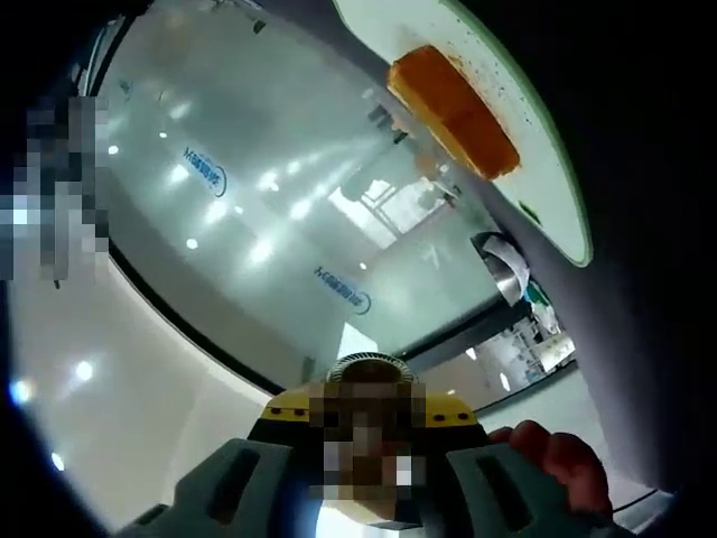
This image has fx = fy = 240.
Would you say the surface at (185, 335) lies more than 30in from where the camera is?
Yes
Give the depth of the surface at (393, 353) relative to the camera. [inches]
Maybe 39.8in.
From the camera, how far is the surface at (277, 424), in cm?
Its depth is about 6.9cm.
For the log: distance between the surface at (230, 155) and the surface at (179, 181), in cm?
About 28.1cm, straight-line.
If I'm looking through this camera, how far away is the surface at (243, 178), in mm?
Estimated at 625mm.
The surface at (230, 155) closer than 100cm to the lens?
Yes
